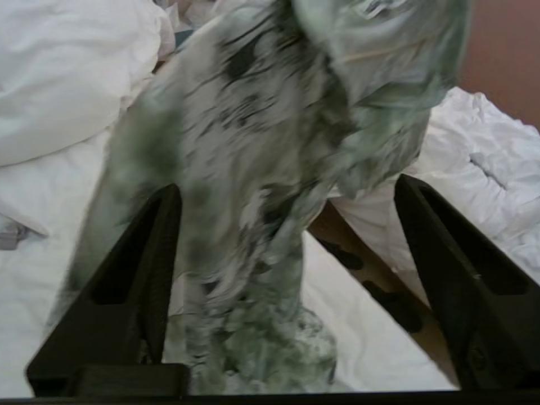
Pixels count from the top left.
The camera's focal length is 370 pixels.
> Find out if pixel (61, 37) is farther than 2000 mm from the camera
No
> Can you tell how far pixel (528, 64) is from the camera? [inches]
79.4
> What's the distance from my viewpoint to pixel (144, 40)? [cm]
94.9
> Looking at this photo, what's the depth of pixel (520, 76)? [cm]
206.6
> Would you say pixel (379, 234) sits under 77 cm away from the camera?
No
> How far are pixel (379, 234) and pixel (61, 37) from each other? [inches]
41.5
